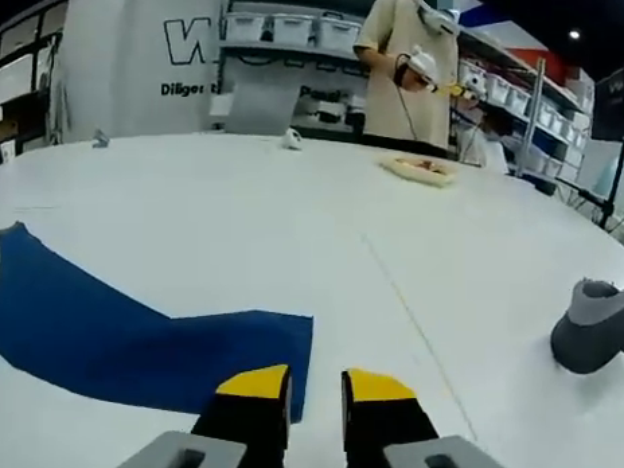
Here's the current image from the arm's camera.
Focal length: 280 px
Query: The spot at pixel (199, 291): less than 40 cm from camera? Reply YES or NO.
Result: YES
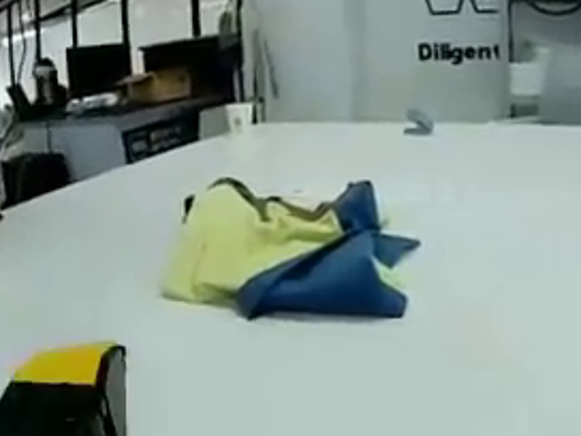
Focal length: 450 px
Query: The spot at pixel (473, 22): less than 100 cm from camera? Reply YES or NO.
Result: NO
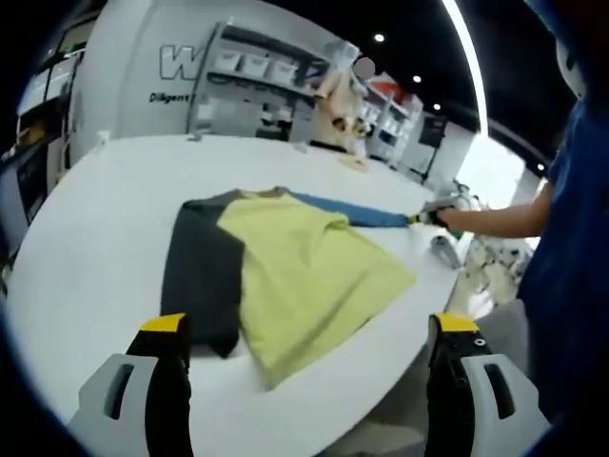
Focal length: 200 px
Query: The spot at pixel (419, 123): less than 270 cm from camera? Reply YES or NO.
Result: NO
